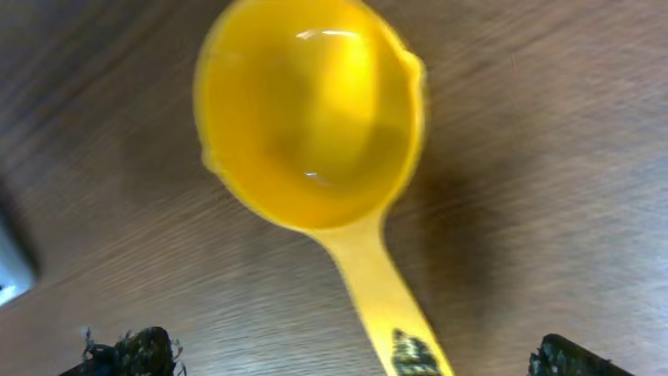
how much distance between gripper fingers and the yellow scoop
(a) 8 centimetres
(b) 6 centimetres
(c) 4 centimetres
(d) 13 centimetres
(a)
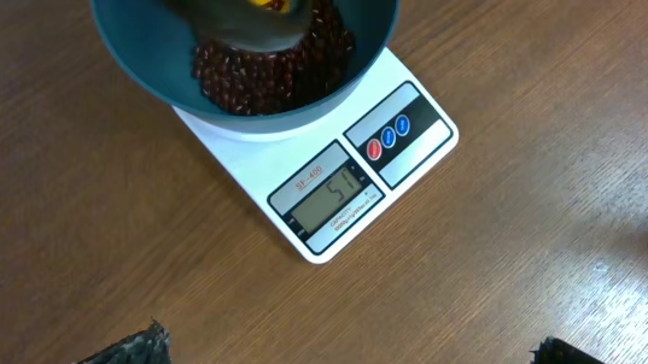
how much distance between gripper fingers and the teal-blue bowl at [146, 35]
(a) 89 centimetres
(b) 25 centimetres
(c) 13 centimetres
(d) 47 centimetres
(b)
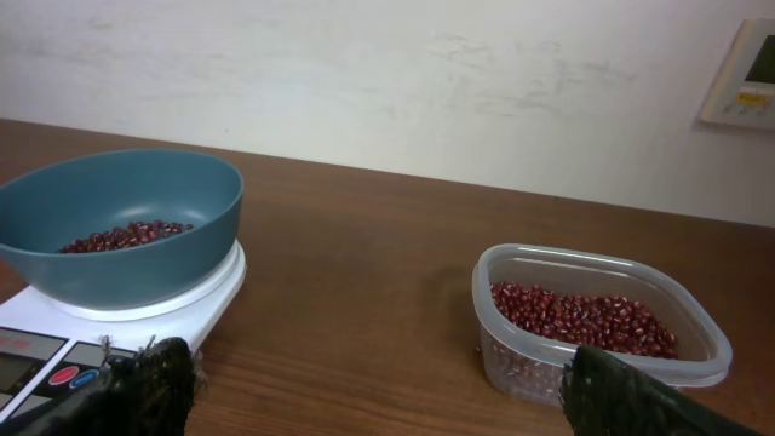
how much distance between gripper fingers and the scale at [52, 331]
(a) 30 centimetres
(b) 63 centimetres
(a)
